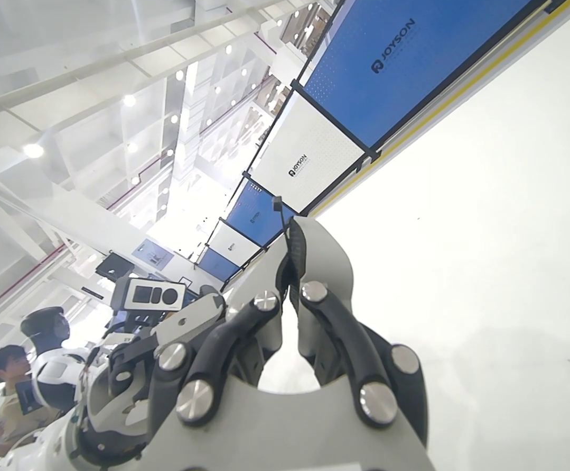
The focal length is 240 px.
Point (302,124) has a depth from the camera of 2.07 meters.
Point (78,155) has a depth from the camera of 3.82 meters.
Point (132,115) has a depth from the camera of 4.06 meters.
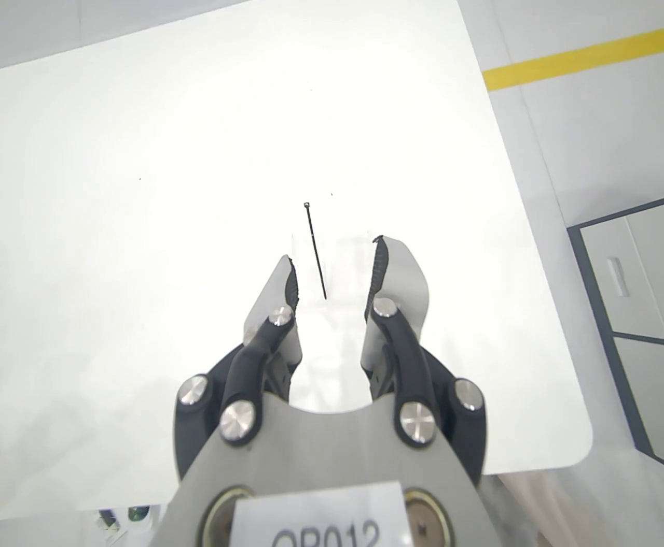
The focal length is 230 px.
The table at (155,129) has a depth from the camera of 0.29 meters.
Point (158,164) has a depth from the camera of 0.29 meters.
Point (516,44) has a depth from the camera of 0.91 meters.
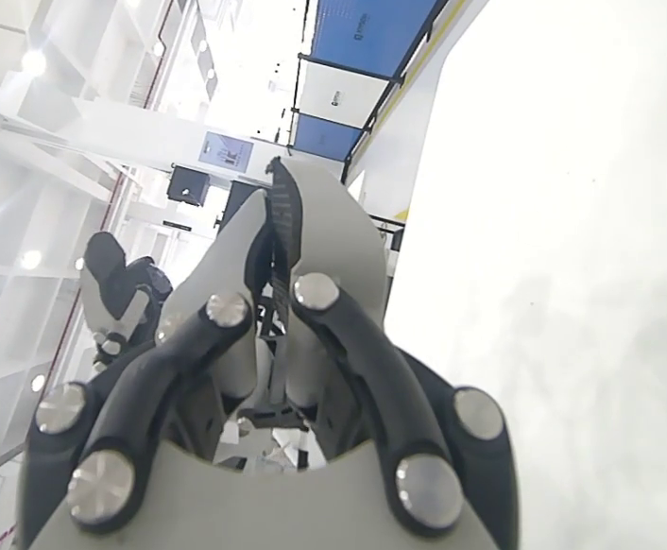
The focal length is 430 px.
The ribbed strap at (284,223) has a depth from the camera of 0.11 meters.
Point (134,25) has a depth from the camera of 3.96 meters.
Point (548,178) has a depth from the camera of 0.30 meters.
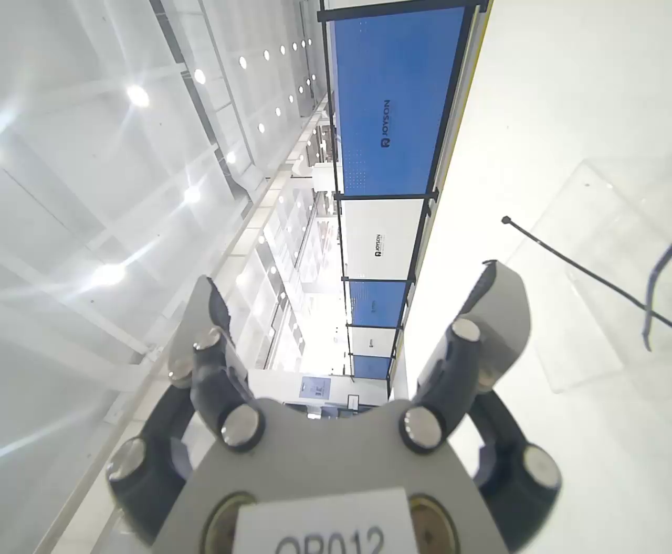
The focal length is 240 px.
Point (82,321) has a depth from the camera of 2.49 meters.
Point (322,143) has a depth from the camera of 5.46 meters.
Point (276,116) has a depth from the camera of 4.90 meters.
